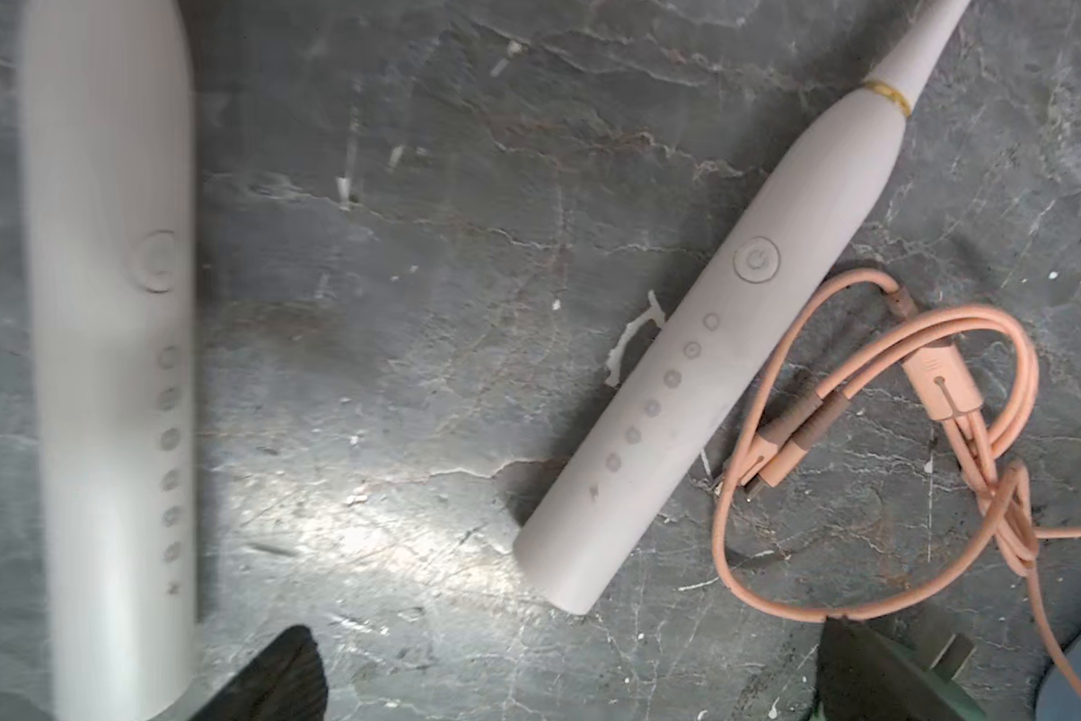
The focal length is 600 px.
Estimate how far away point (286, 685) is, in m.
0.082
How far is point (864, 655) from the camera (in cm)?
8.5
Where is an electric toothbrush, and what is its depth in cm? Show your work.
Position in the image: (717, 351)
Edge pixels: (770, 174), (855, 233)
Apparent size = sqrt((855 - 770)^2 + (233 - 174)^2) = 103 px
True size ≈ 2.4 cm
Distance from the camera = focal length * true size / apparent size = 600 * 2.4 / 103 = 14.0 cm
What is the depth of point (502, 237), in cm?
14.0
